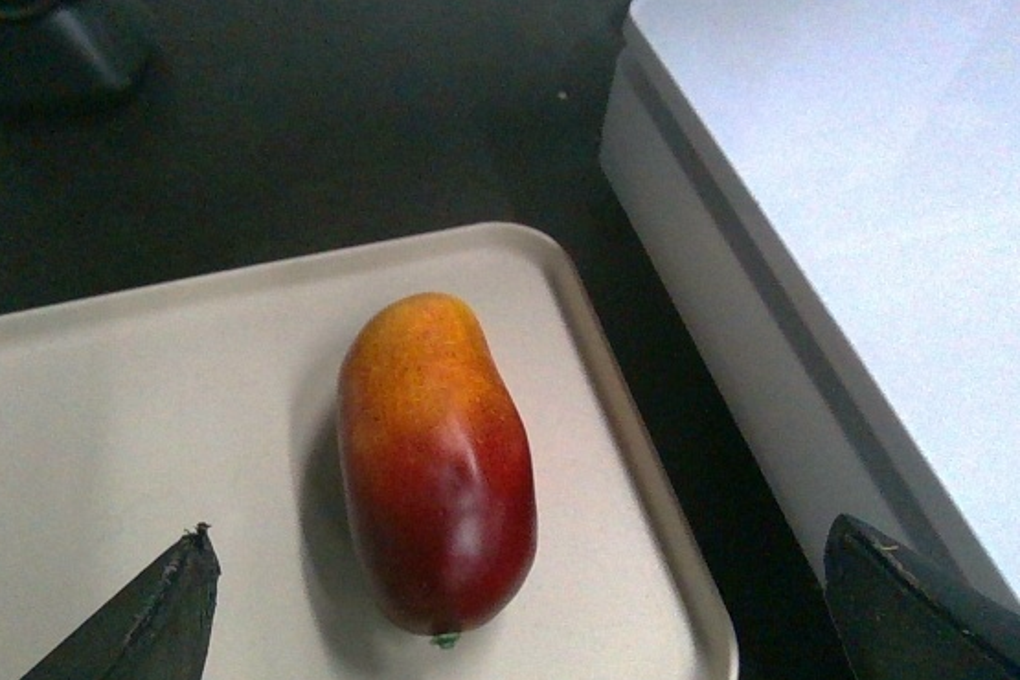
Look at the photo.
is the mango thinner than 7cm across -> yes
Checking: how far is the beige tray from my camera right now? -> The camera is 28.7cm from the beige tray.
